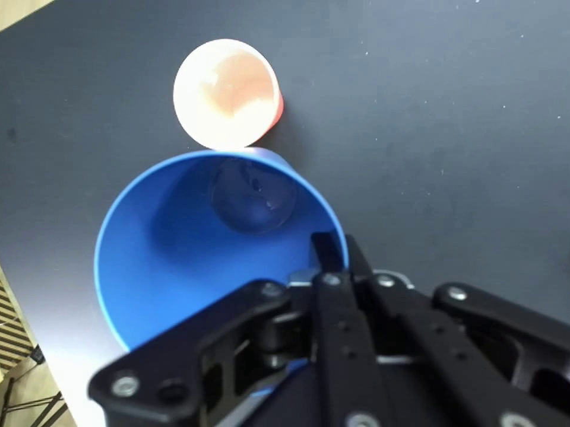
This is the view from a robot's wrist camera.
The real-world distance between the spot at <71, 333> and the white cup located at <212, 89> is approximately 421 mm.
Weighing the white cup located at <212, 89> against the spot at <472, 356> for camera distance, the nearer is the spot at <472, 356>.
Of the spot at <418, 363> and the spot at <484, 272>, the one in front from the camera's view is the spot at <418, 363>.
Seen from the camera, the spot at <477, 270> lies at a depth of 531 mm.
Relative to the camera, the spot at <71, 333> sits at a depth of 620 mm.
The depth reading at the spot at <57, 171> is 572 mm.
